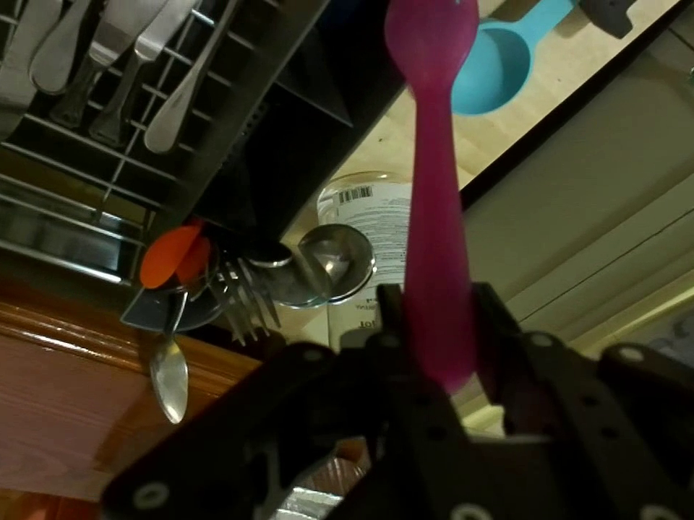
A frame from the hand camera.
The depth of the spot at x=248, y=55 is 33.6 cm.
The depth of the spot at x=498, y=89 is 40.5 cm.
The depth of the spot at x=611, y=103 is 89.9 cm.
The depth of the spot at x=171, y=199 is 37.4 cm.
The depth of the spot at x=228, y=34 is 32.4 cm.
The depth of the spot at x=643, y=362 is 11.7 cm.
